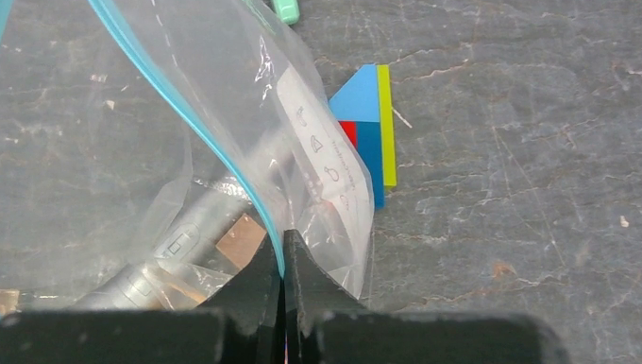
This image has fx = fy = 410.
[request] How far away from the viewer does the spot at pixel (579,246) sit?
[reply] That's 353 millimetres.
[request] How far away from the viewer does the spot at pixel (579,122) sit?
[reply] That's 384 millimetres.
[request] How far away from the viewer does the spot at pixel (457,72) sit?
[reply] That's 372 millimetres.
